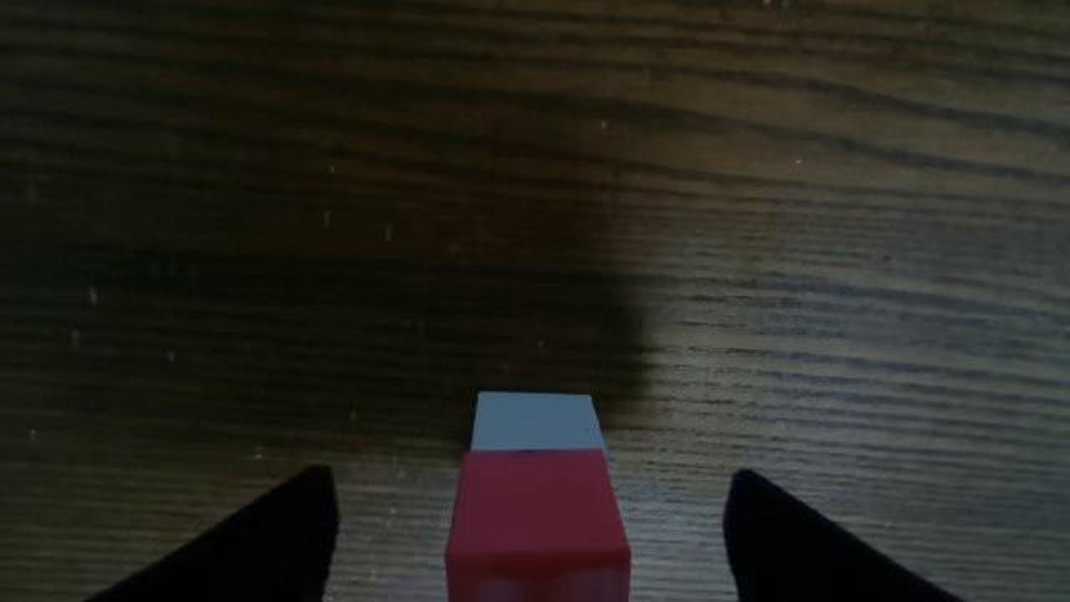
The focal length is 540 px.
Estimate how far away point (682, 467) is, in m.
0.130
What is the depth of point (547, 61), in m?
0.107
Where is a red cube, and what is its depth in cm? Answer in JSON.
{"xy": [537, 550], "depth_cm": 7.6}
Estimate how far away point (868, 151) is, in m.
0.113
